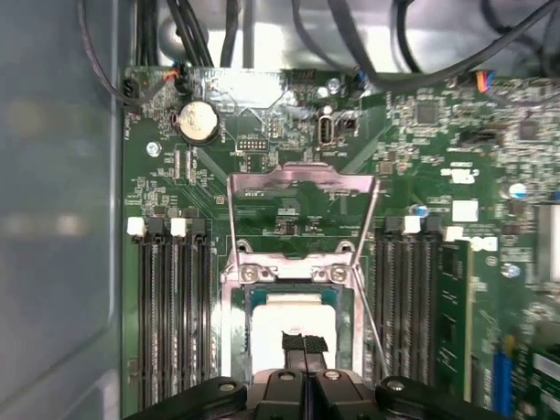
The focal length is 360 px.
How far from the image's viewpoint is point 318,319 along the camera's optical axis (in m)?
0.19

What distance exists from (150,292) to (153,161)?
0.07 metres

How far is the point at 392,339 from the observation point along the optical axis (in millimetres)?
197

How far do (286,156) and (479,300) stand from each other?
0.14 meters

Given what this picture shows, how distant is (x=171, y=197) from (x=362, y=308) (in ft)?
0.39

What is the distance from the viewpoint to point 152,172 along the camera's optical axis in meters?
0.19

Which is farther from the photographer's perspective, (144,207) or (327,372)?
(144,207)

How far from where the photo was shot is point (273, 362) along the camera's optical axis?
18.3 cm

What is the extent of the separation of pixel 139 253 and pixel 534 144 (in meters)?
0.23

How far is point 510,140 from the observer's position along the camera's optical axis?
20.1cm

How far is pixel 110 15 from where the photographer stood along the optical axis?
180 millimetres

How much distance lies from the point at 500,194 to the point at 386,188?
65 millimetres

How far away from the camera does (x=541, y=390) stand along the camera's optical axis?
16.9 cm

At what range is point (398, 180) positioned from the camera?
0.651ft

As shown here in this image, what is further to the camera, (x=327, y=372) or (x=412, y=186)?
(x=412, y=186)

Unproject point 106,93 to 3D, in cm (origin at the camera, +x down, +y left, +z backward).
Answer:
(-5.7, 8.6, -17.9)

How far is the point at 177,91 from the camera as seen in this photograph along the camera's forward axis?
0.620 feet

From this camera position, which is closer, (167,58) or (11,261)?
(11,261)

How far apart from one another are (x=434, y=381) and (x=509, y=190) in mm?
113

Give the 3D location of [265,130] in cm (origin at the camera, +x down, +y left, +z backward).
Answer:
(-4.3, 0.8, -19.6)

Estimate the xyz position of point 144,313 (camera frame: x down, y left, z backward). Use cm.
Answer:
(5.5, 7.2, -19.1)
